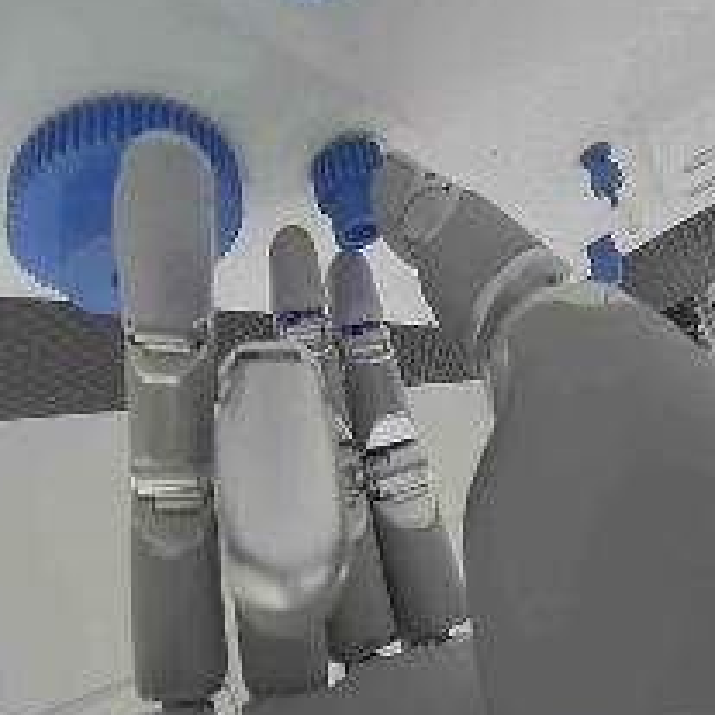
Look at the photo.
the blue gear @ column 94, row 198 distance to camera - 3.7 inches.
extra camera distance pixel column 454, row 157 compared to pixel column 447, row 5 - 2.2 inches.
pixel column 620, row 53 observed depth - 4.5 inches.
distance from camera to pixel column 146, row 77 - 3.5 inches.
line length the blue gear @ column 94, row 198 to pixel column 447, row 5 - 3.2 inches.
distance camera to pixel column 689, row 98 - 5.4 inches.
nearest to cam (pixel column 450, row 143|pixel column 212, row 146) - Pixel column 212, row 146.
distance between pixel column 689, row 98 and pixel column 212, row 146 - 6.6 inches.
